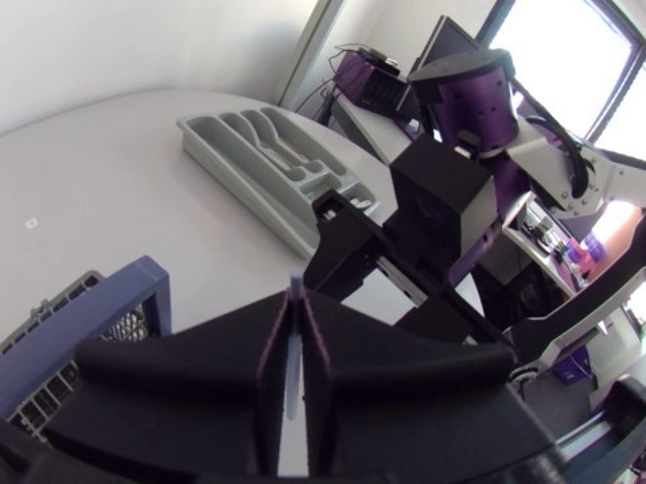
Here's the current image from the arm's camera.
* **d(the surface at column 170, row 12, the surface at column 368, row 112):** 952 mm
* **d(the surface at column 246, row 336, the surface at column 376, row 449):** 35 mm
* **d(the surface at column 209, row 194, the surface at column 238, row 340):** 464 mm
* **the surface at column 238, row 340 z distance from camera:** 55 mm
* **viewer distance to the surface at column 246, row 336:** 58 mm
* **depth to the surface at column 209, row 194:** 475 mm
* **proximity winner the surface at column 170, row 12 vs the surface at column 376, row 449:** the surface at column 376, row 449
